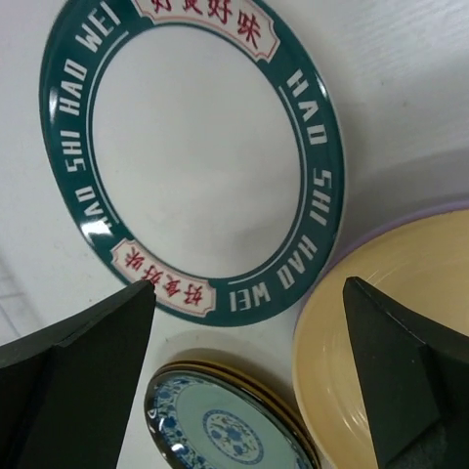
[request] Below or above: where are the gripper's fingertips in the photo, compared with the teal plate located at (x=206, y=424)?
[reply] above
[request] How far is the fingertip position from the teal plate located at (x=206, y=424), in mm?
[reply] ~204 millimetres
